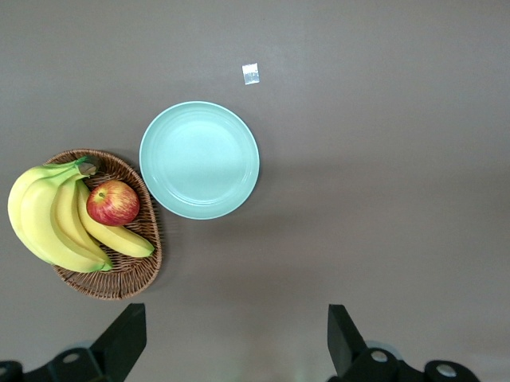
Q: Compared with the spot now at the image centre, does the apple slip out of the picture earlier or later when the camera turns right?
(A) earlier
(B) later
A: (A)
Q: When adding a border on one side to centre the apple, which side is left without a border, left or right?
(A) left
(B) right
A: (B)
